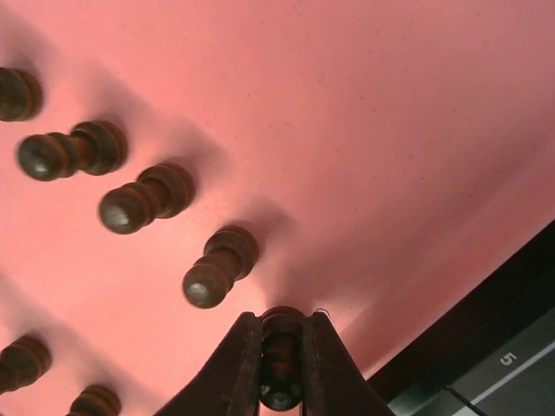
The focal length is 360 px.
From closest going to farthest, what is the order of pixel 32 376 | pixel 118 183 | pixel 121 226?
pixel 121 226, pixel 118 183, pixel 32 376

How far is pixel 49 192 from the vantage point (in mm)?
113

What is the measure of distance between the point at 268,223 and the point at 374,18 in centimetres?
5.9

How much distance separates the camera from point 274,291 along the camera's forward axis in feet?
0.356

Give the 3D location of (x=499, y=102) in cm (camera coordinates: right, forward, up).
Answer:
(5.3, 8.3, 2.5)

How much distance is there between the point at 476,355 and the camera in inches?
3.55

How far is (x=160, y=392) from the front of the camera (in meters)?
0.129

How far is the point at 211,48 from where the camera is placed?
0.092 m

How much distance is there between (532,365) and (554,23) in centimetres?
8.1

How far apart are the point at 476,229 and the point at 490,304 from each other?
0.063 ft

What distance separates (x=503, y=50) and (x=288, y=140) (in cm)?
5.4

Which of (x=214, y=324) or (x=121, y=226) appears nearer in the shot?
(x=121, y=226)

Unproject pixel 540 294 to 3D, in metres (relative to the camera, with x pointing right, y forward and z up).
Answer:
(0.064, 0.085, -0.021)

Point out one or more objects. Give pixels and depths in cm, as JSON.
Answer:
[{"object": "tray", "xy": [370, 99], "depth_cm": 8.8}]

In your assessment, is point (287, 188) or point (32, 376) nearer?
point (287, 188)

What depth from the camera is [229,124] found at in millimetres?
97

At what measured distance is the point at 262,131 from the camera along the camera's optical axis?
0.096 metres

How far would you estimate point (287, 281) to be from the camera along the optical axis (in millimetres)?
107
